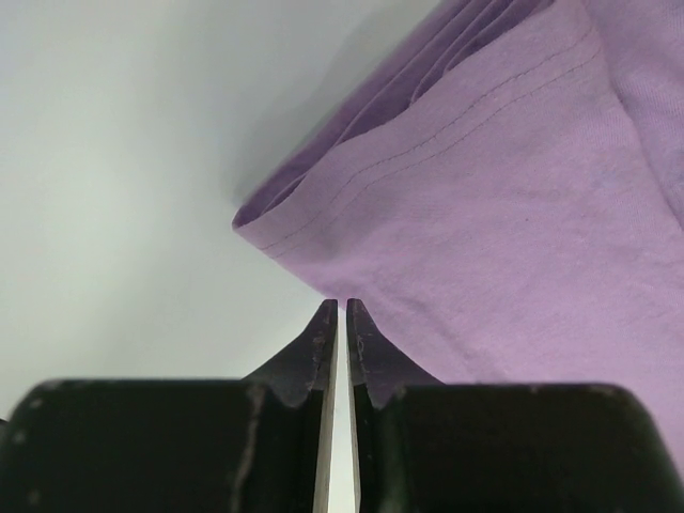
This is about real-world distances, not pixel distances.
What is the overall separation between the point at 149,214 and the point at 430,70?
0.116 meters

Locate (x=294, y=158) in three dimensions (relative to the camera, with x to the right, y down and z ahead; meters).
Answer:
(-0.016, -0.039, 0.147)

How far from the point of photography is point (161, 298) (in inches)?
7.07

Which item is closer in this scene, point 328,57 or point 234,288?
point 328,57

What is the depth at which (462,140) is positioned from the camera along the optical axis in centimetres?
13.2

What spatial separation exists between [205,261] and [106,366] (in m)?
0.084

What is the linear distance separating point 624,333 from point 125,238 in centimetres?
23.1

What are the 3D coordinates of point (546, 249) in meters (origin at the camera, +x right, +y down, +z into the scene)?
(0.085, -0.007, 0.165)

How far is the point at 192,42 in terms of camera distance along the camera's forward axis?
127 mm

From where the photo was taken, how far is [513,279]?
176 mm

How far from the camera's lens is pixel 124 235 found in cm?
16.3

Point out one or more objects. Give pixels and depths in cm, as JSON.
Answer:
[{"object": "shirt", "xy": [502, 214], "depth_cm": 15.4}]

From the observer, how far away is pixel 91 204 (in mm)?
156

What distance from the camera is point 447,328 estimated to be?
193 millimetres

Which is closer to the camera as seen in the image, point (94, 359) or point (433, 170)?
point (433, 170)

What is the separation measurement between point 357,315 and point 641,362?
0.175 metres

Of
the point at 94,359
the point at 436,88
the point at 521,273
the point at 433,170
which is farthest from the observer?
the point at 94,359

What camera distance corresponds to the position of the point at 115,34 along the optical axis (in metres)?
0.126
